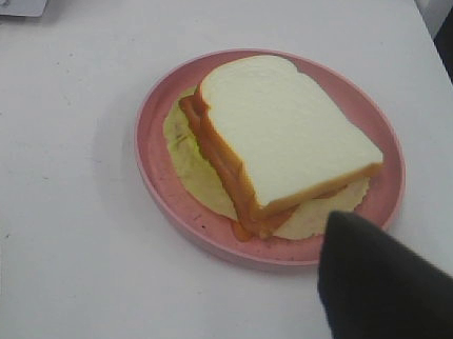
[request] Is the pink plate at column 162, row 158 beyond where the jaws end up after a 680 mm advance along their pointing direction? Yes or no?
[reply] no
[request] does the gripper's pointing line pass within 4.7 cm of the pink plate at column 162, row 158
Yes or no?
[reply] no
